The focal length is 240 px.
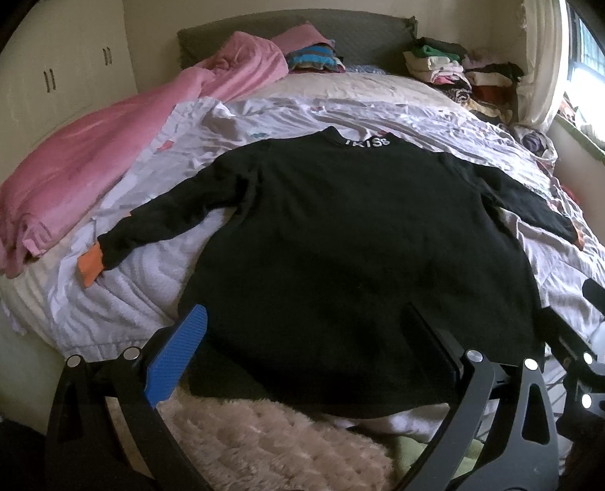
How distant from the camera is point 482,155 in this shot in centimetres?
45.2

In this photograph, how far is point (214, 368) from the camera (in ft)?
0.547

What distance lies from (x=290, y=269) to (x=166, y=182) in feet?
1.061

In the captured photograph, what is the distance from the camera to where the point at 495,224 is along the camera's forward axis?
0.270 metres

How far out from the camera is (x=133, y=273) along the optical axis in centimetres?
23.1

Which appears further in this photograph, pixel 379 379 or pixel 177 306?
pixel 177 306

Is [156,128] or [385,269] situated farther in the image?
[156,128]

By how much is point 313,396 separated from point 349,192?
0.807ft

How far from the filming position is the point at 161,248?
262 mm

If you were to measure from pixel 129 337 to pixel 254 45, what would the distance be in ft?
5.082

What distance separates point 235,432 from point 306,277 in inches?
5.95

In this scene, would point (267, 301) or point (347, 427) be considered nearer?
point (347, 427)

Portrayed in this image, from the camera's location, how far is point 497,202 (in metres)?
0.286

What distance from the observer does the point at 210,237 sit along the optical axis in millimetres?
276

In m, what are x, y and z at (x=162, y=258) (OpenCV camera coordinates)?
(-0.168, 0.017, 0.250)

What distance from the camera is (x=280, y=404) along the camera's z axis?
161mm

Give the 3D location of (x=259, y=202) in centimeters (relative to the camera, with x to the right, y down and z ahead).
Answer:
(-5.5, -5.5, 29.6)

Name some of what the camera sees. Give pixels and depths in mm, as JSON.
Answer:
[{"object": "bed", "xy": [378, 92], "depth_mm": 928}]
